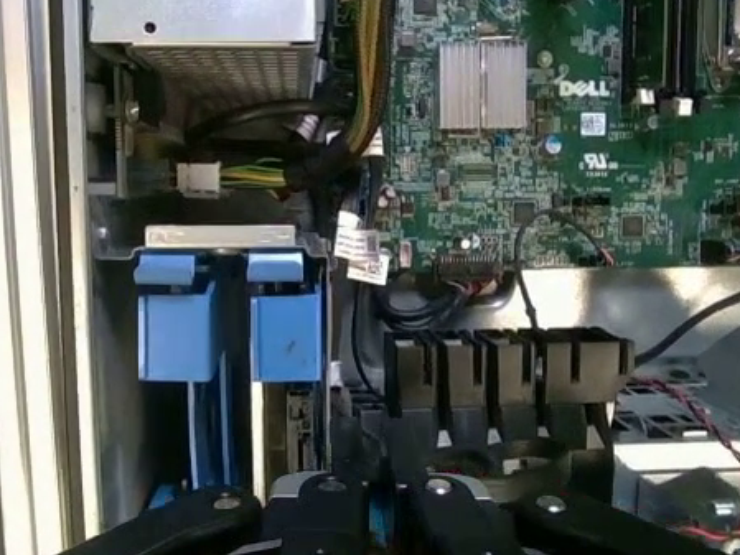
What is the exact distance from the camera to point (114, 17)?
0.554 ft

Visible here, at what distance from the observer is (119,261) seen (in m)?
0.189

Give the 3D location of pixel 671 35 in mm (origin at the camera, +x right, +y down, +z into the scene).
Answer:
(149, -120, 324)

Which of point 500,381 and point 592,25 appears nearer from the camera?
point 500,381

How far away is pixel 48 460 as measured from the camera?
1.171 feet

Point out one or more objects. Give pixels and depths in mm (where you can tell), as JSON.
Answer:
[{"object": "board", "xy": [587, 117], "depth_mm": 340}, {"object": "loose cables", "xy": [365, 50]}]

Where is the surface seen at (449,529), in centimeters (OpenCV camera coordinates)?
(1.1, 3.7, 9.7)

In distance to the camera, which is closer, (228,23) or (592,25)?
(228,23)

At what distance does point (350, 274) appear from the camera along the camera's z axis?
0.276 m

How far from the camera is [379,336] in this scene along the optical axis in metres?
0.345

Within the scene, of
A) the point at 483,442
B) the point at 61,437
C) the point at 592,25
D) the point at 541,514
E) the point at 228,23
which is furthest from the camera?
the point at 61,437

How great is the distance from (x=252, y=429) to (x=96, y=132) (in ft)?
0.339

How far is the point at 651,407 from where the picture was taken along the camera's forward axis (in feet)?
1.054

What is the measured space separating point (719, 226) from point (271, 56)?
0.896 ft

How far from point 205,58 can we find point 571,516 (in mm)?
160

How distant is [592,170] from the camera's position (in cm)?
34.4

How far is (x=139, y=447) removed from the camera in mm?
224

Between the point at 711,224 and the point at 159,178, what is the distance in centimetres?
29.2
